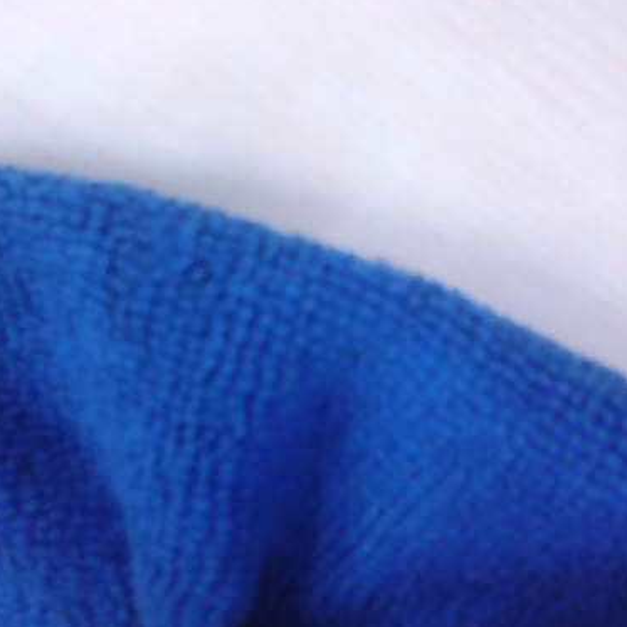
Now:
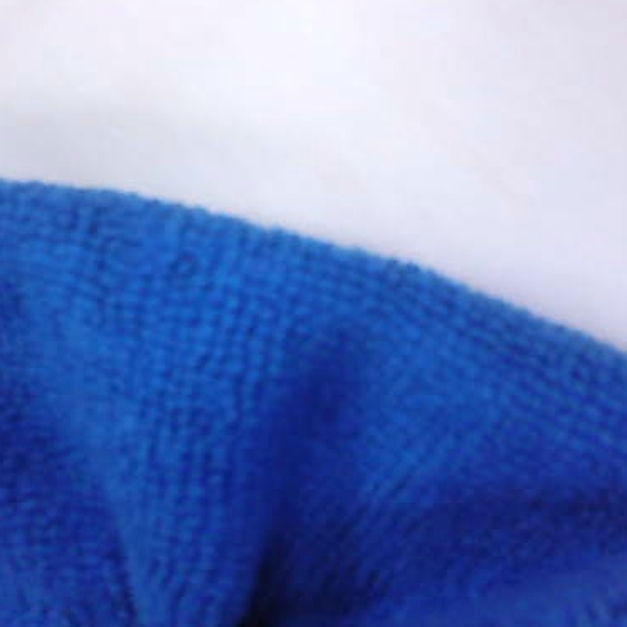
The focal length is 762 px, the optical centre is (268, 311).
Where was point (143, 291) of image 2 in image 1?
moved
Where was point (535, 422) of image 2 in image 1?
moved
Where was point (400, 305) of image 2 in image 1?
moved
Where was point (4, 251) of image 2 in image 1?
moved
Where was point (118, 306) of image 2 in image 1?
moved
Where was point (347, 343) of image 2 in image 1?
moved
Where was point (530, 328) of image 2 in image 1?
moved
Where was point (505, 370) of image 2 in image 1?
moved
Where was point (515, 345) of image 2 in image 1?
moved
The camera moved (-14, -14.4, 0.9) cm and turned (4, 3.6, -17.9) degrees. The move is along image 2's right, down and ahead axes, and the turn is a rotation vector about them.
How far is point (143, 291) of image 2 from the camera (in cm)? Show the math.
Match in image 1: it moved, so can't triangulate
Depth by eye: about 8.9 cm
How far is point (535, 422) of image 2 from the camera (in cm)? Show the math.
Match in image 1: it moved, so can't triangulate
Depth by eye: about 9.4 cm
